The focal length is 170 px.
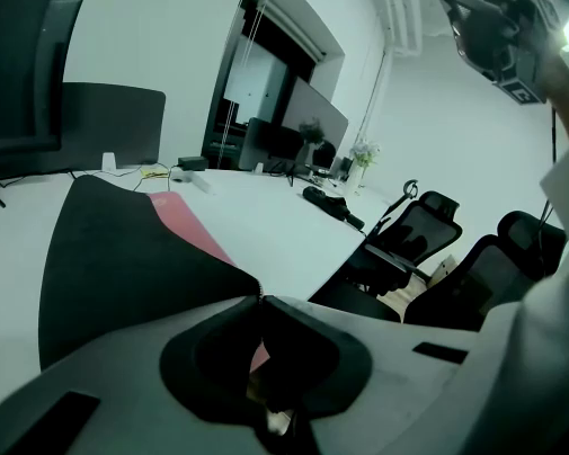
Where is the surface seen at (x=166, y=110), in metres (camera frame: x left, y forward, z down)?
(0.488, 0.517, -0.497)

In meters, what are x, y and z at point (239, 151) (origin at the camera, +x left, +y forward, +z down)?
(0.301, 1.073, -0.526)

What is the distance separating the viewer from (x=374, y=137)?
220.7 cm

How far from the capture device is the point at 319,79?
112.7cm

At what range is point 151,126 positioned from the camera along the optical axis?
0.373 metres

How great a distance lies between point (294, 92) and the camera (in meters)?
0.589

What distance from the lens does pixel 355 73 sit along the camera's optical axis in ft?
4.002

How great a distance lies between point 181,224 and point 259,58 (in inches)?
47.00

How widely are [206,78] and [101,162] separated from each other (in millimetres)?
596

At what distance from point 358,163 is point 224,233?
95.5cm

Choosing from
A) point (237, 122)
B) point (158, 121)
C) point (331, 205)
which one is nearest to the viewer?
point (158, 121)

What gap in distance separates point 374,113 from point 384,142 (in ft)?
1.437

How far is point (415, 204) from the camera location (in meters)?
1.275

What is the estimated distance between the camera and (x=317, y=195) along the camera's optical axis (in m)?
0.682

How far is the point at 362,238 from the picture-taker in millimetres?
576

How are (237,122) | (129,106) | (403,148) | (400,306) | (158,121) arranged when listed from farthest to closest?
(403,148)
(400,306)
(237,122)
(158,121)
(129,106)

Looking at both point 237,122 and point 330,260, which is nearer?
point 330,260

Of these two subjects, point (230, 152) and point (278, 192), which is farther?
point (230, 152)

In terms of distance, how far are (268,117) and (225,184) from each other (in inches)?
35.78

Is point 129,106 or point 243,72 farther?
point 243,72

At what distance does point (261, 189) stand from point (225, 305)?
1.925 feet

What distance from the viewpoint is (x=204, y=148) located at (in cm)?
80.7

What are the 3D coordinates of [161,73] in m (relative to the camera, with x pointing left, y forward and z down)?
(0.466, 0.410, -0.614)
